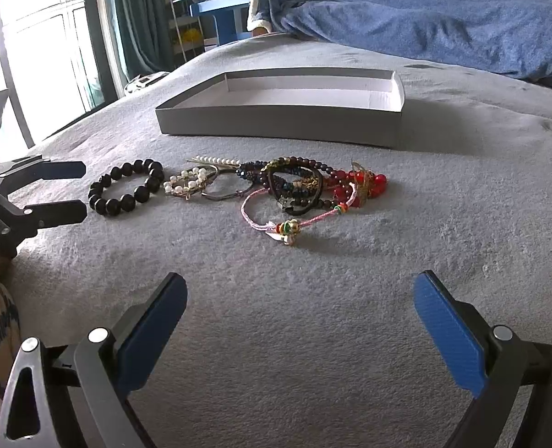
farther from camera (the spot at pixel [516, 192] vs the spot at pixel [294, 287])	The spot at pixel [516, 192].
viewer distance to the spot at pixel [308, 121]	10.2 inches.
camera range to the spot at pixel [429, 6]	28.0 inches.
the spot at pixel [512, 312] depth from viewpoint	4.2 inches.
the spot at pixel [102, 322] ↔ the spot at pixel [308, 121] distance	9.5 inches.
